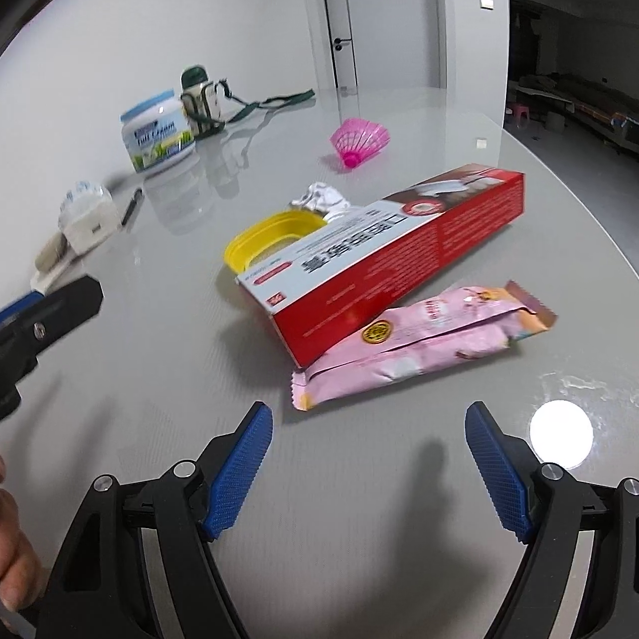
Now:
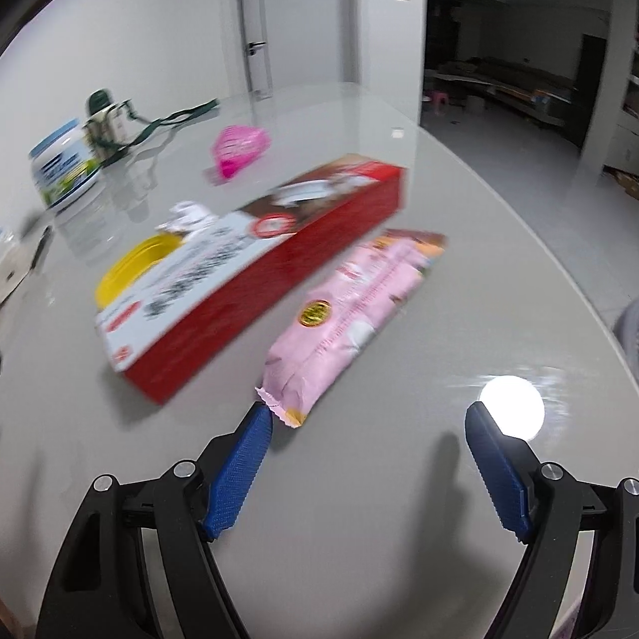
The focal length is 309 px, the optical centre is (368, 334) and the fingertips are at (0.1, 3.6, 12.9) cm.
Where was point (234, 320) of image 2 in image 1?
[391, 286]
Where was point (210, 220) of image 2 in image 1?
[346, 205]
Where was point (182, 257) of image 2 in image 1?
[336, 228]
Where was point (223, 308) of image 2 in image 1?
[383, 271]
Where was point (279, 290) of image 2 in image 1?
[433, 266]
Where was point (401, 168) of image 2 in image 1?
[522, 174]
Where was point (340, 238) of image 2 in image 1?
[481, 229]
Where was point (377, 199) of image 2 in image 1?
[506, 198]
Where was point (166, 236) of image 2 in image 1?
[303, 213]
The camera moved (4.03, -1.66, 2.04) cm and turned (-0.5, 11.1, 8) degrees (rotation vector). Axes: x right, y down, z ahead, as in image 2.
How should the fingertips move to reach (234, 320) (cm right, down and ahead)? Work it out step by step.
In image 1: (391, 286)
Lens distortion: too large to triangulate
Depth ≈ 14.6 cm
Right of the camera ≈ -6.7 cm
Down from the camera ≈ -0.7 cm
From the fingertips = (right, down, depth) - fingertips = (-6.7, -0.7, 14.6) - (0.1, 3.6, 12.9) = (-6.8, -4.3, 1.7) cm
Between the fingers? no
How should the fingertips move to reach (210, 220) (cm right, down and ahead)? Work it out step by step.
In image 1: (346, 205)
Lens distortion: too large to triangulate
Depth ≈ 21.0 cm
Right of the camera ≈ -12.5 cm
Down from the camera ≈ -9.0 cm
From the fingertips = (right, down, depth) - fingertips = (-12.5, -9.0, 21.0) - (0.1, 3.6, 12.9) = (-12.6, -12.6, 8.1) cm
Between the fingers? no
